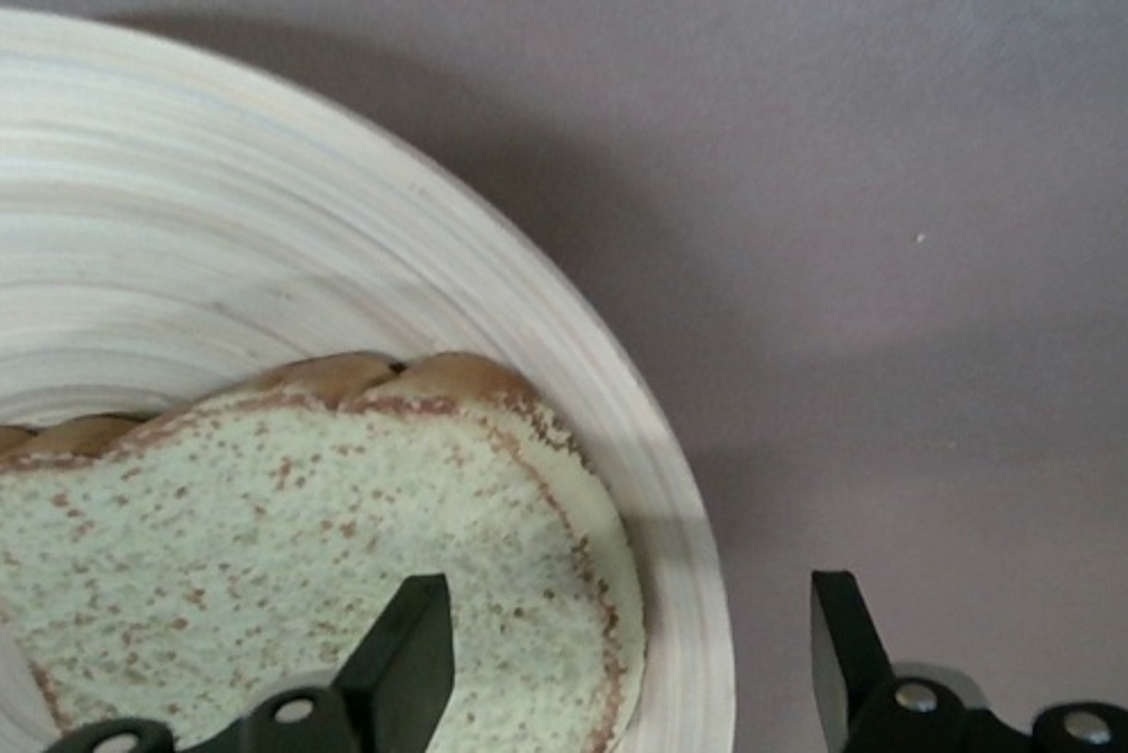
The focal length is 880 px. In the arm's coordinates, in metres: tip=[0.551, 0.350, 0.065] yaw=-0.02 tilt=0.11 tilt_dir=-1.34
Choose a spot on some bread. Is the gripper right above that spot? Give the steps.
Bread: at (276, 535)
Going straight down, the gripper lands at: (632, 556)
Offset right in the picture ≈ -0.074 m
Offset up in the picture ≈ 0.005 m
Picture right, in the arm's axes = (cos(yaw), sin(yaw)) = (cos(-0.02), sin(-0.02)) = (1.000, -0.020)
Picture up, in the arm's axes = (-sin(yaw), cos(yaw)) = (0.020, 1.000)
Move = offset right · picture right + offset up · picture up = -0.074 · (1.000, -0.020) + 0.005 · (0.020, 1.000) = (-0.074, 0.006) m
Goal = tip + move = (0.551, 0.350) + (-0.074, 0.006) = (0.477, 0.356) m
Distance to move = √((-0.074)² + 0.006²) = 0.074 m
Lined up (within 0.02 m)? 0.074 ≥ 0.02, so no
